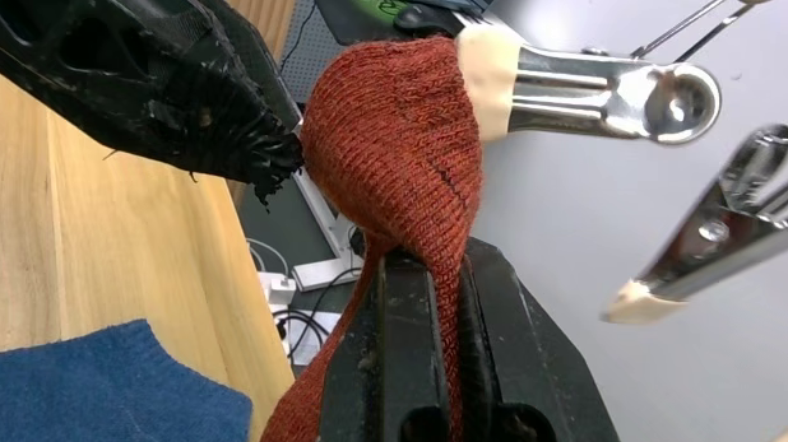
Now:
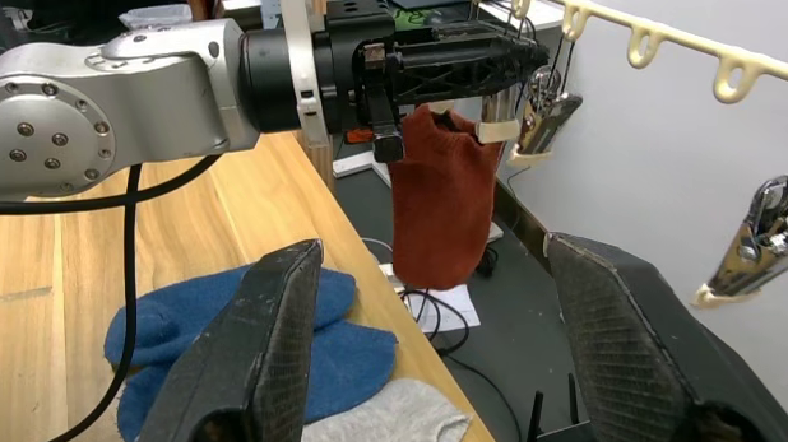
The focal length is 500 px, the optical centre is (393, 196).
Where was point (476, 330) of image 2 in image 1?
hidden
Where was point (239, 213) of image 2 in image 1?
[77, 226]
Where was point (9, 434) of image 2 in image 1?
out of view
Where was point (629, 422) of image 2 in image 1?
on the gripper
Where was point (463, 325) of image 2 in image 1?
hidden
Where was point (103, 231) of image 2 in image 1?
out of view
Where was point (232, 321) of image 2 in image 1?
on the gripper
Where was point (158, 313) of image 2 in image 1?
out of view
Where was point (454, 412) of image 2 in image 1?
out of view
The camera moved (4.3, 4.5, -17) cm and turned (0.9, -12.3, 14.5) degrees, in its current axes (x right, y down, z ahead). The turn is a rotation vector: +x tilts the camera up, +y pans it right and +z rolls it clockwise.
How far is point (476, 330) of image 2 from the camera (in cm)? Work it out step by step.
In image 1: hidden, so can't triangulate
Depth by eye ~ 111.4 cm
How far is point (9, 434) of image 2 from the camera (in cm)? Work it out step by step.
In image 1: out of view, so can't triangulate
Depth by eye ~ 31.2 cm
